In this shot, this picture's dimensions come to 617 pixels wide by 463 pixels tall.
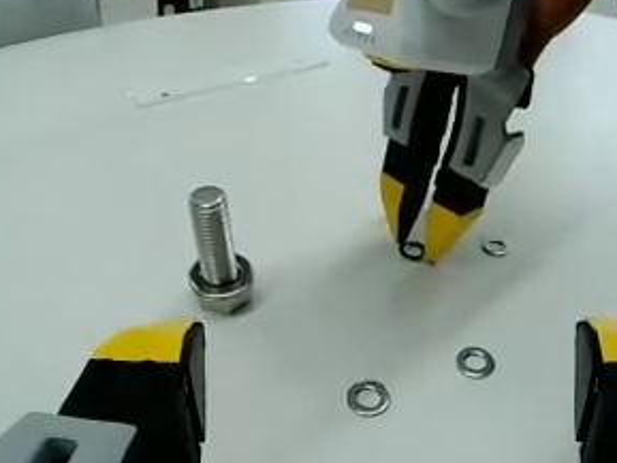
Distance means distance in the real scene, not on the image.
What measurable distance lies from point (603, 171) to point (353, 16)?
1.090 ft

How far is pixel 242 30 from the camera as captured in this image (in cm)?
86.6

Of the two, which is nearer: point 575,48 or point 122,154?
point 122,154

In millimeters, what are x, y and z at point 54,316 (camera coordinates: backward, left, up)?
(-232, 148, -56)

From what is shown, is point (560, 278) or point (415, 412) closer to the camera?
point (415, 412)

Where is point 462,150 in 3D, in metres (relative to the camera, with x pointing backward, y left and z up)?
(-0.220, -0.079, 0.041)

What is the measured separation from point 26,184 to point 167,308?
0.213 meters

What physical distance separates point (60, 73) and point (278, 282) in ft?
1.950

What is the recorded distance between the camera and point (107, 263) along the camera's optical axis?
0.273m

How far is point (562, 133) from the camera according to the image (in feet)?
1.434

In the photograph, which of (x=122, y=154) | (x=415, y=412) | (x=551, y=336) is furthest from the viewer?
(x=122, y=154)

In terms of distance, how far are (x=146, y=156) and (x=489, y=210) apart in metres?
0.298

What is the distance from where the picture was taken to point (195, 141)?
1.378 ft

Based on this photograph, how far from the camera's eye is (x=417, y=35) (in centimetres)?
15.1

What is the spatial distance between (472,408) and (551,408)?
1.51 inches

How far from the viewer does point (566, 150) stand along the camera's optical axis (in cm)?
40.3

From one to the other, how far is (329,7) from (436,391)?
1.164 meters

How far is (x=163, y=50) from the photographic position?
2.378 ft

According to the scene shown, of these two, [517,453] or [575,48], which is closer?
[517,453]

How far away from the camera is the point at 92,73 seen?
616 mm

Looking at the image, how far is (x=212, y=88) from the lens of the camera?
54.8cm

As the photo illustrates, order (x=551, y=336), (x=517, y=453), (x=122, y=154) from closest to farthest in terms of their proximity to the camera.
(x=517, y=453)
(x=551, y=336)
(x=122, y=154)

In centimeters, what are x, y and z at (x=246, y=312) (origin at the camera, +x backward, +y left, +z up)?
(-24.5, 3.4, -4.5)
